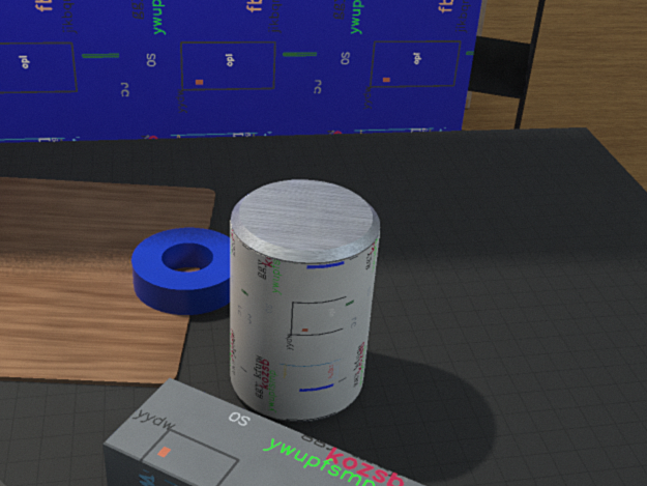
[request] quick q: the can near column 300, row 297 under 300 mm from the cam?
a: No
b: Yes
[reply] a: No
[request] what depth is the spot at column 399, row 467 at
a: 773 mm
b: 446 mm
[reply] b: 446 mm
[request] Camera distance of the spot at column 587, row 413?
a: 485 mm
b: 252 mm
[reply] a: 485 mm
